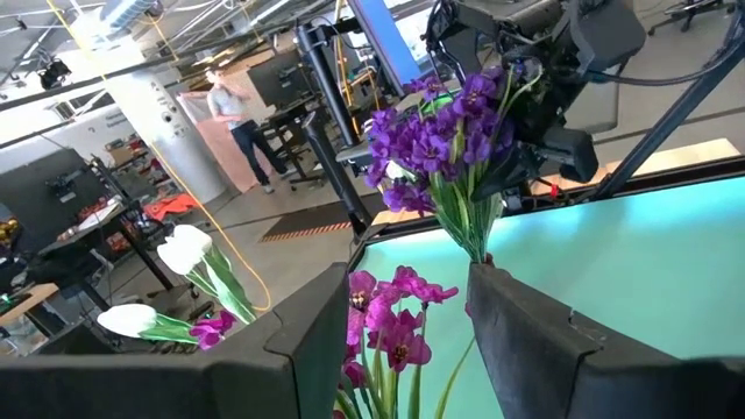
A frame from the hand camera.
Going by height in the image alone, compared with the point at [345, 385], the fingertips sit higher.
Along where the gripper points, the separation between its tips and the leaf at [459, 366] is 11.6 inches.
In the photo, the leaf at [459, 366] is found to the right of the gripper.
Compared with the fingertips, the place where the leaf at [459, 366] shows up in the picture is lower.
